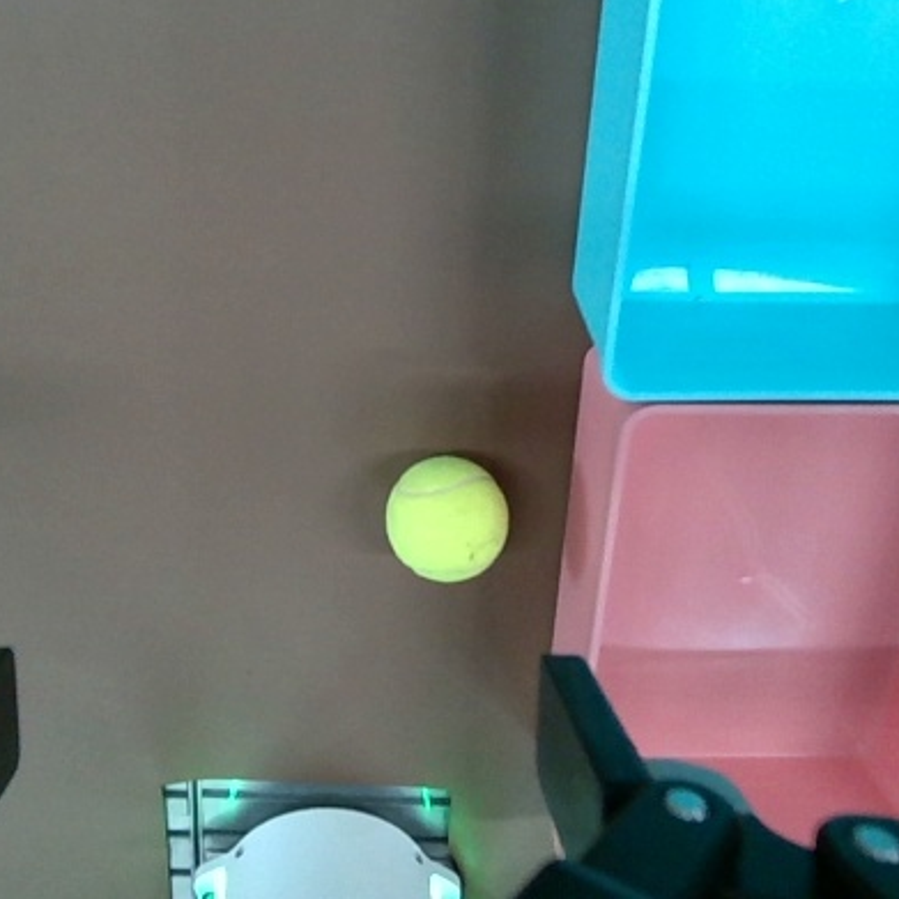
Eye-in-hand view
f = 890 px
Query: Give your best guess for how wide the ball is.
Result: Close to 6.6 cm.
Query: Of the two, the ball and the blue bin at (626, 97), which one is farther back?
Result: The ball is the more distant one.
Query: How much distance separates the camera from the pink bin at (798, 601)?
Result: Roughly 53.7 cm.
